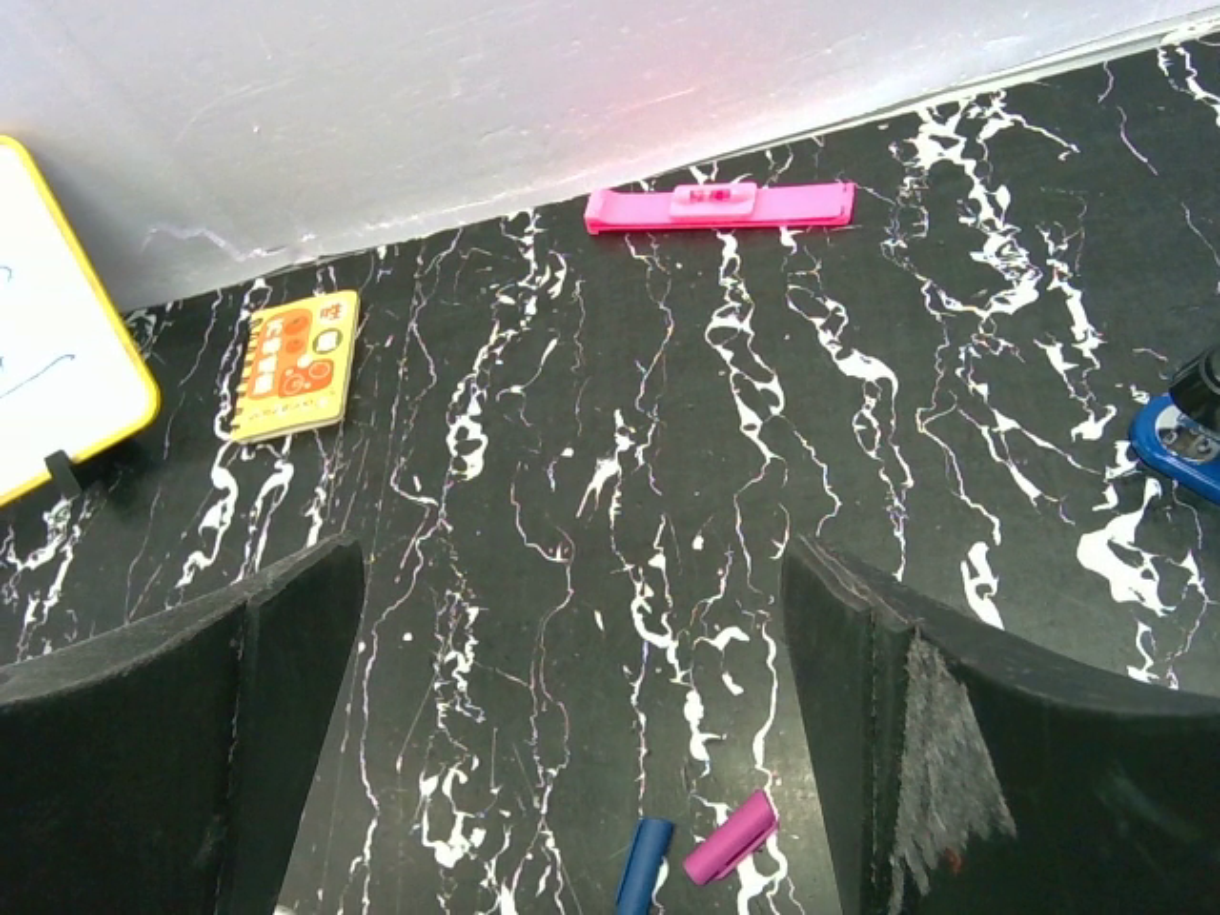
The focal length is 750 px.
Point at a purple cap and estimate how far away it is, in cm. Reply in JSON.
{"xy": [732, 839], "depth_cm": 28.6}
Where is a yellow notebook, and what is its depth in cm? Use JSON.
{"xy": [292, 366], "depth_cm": 48.6}
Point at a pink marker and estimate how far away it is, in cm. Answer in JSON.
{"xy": [721, 206], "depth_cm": 43.8}
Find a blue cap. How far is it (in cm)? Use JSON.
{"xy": [645, 862], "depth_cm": 29.2}
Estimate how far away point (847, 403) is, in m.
0.368
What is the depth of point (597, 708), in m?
0.336
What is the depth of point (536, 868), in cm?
31.2
